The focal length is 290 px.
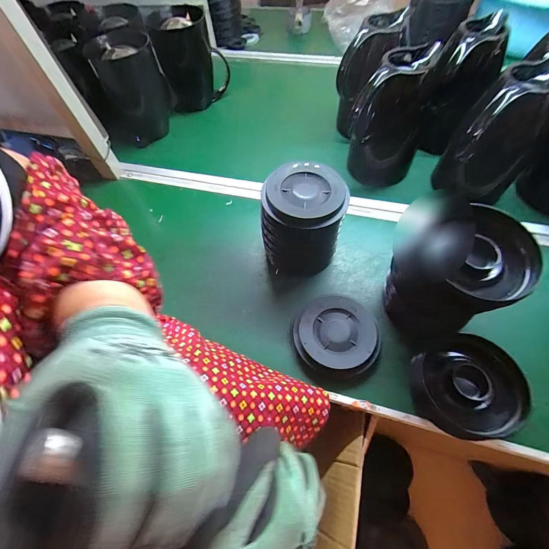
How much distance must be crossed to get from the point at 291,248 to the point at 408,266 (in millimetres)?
173

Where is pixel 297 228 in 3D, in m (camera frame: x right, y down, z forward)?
(0.030, -0.061, 0.391)

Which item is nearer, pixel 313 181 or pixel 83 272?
pixel 83 272

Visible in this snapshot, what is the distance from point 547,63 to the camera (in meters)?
0.437

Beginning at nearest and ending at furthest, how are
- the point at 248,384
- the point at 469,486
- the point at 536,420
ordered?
1. the point at 248,384
2. the point at 536,420
3. the point at 469,486

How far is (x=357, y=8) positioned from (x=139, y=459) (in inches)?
51.01

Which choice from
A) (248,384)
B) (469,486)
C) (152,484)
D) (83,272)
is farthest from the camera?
(469,486)

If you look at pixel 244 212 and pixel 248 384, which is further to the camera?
pixel 244 212

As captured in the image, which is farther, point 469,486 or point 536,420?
point 469,486

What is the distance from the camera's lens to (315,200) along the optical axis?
40.5 centimetres

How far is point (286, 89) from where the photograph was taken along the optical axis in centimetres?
98.9

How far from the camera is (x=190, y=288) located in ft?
1.621

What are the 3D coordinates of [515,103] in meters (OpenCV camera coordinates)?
(0.343, -0.243, 0.416)

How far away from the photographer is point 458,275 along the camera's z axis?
13.36 inches

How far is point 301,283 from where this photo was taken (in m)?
0.483

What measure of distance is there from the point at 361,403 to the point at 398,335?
0.112m

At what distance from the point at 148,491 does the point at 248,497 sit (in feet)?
0.223

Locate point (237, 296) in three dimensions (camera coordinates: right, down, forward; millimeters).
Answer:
(-61, 37, 486)

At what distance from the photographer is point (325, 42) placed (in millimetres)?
1007

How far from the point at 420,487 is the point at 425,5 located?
118.2 cm

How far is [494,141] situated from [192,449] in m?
0.592

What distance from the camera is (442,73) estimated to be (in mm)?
505

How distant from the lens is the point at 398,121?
1.817 ft
